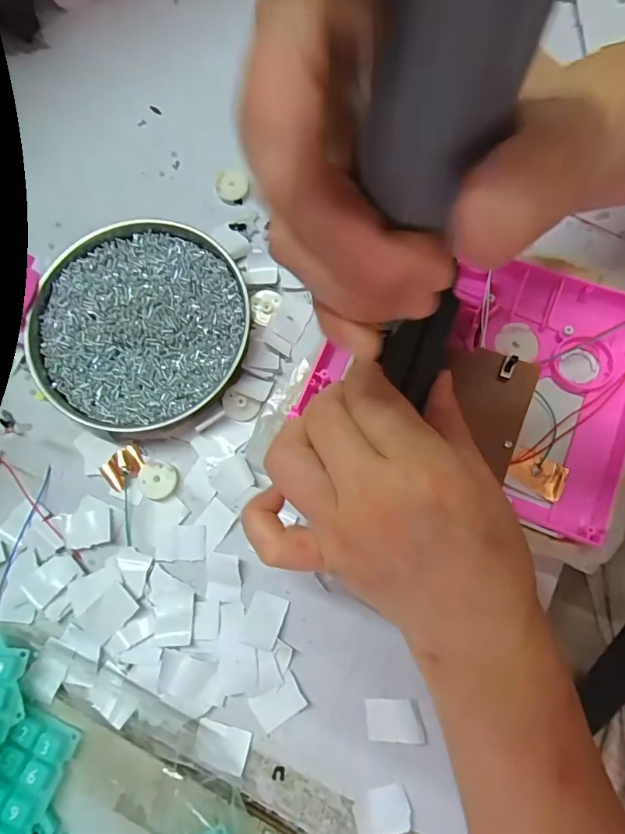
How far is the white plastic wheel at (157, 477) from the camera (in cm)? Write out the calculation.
Edges: (157, 460), (157, 501)
True span ~ 2.5 cm
Span in the image = 501 - 460 = 41 px
Focal length ~ 460 px
Distance from the camera = focal length * true span / span in the image = 460 * 2.5 / 41 = 28.0 cm
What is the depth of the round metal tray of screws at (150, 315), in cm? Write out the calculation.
Edges: (24, 330), (250, 330)
True span ~ 14.3 cm
Span in the image = 250 - 24 = 226 px
Distance from the camera = focal length * true span / span in the image = 460 * 14.3 / 226 = 29.1 cm
